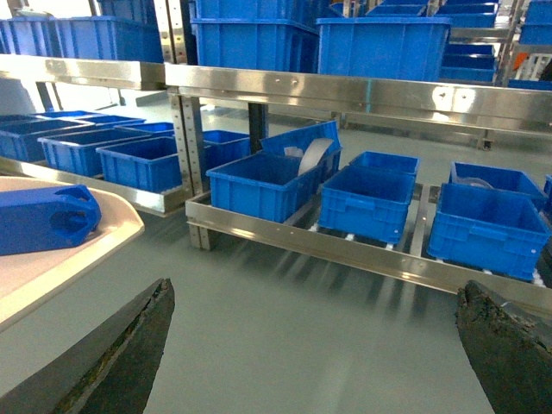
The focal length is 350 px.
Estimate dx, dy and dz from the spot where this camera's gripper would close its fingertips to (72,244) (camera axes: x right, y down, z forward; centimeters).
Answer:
(-19.0, 0.4, 19.4)

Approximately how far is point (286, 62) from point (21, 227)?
0.960m

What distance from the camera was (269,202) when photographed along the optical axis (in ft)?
4.291

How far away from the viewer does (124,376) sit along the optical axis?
0.240ft

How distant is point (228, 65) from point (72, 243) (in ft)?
3.265

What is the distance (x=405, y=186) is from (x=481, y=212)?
1.061 ft

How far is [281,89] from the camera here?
41.33 inches

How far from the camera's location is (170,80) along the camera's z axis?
4.064 feet

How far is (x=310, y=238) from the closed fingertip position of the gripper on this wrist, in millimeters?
1171

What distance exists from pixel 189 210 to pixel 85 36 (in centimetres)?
79.4

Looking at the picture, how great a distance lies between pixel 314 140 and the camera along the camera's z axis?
1.670 meters

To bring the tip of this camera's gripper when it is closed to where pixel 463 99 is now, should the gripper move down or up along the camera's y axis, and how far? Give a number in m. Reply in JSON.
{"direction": "up", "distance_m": 0.312}

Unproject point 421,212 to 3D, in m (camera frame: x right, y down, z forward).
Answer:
(0.611, -0.002, 1.523)

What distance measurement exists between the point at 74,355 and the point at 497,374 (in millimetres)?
95

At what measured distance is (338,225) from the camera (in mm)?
1315

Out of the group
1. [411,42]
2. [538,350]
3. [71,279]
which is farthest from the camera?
[411,42]

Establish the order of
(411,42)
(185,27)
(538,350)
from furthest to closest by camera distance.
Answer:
(185,27) > (411,42) > (538,350)

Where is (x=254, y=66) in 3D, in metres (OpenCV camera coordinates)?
(-0.092, -0.471, 1.108)

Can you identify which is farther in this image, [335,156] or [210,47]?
[335,156]

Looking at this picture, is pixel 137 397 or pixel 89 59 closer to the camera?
pixel 137 397

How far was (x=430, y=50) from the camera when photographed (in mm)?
890

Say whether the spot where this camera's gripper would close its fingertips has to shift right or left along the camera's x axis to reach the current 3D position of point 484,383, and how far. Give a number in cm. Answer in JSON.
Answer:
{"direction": "right", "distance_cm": 5.7}

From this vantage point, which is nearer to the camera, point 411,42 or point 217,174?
point 411,42

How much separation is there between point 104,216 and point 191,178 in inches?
51.04

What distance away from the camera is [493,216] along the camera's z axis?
1420 millimetres

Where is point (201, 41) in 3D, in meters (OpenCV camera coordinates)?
(-0.272, -0.574, 1.151)

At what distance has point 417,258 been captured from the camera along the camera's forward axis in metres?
1.130
